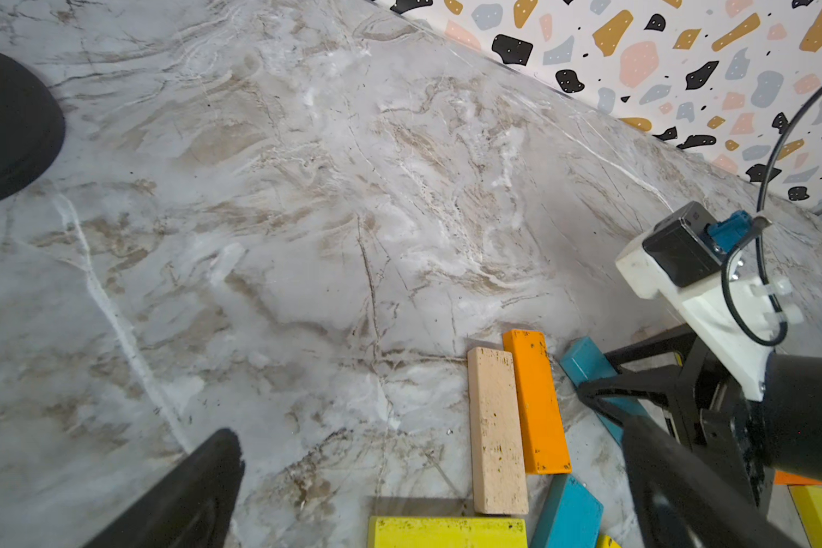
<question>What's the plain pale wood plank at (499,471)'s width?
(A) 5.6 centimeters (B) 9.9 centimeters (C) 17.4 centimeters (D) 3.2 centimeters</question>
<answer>D</answer>
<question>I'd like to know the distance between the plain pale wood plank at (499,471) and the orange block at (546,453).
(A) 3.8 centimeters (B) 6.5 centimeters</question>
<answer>A</answer>
